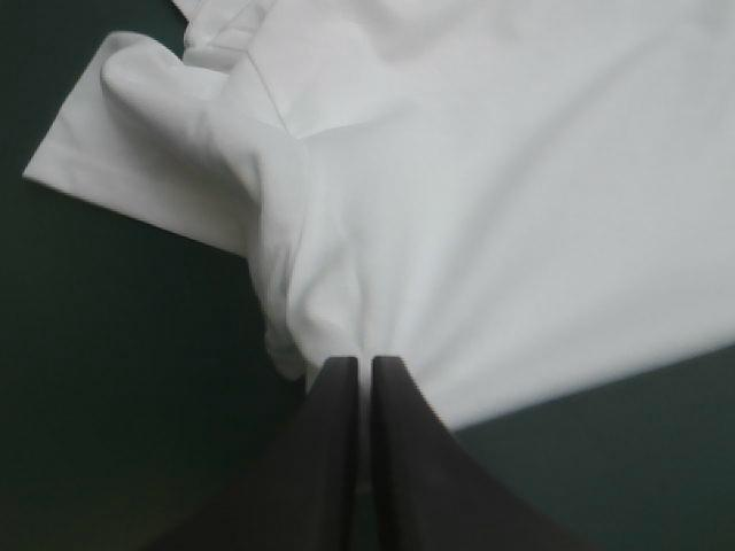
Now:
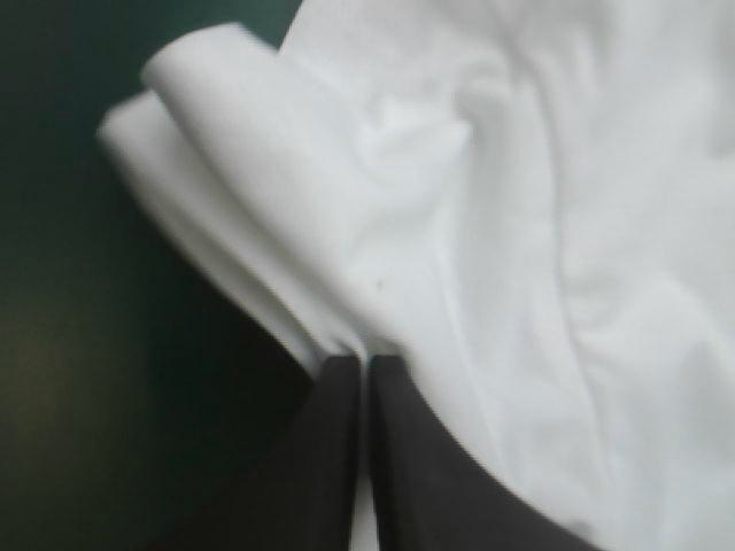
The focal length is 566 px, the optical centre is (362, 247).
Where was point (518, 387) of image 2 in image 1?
out of view
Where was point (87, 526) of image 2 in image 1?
out of view
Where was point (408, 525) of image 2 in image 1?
on the gripper
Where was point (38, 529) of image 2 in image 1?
out of view
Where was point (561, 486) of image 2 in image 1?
out of view
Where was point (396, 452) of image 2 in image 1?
on the gripper
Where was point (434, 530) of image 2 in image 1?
on the gripper
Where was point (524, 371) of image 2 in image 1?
out of view
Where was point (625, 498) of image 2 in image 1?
out of view
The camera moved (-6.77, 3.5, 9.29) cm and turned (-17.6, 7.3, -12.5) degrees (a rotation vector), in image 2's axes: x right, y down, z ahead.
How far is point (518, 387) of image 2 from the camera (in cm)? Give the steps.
Same point in image 1: out of view, so can't triangulate
Estimated depth ≈ 15.2 cm
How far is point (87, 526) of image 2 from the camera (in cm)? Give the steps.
Same point in image 1: out of view, so can't triangulate
Estimated depth ≈ 14.7 cm
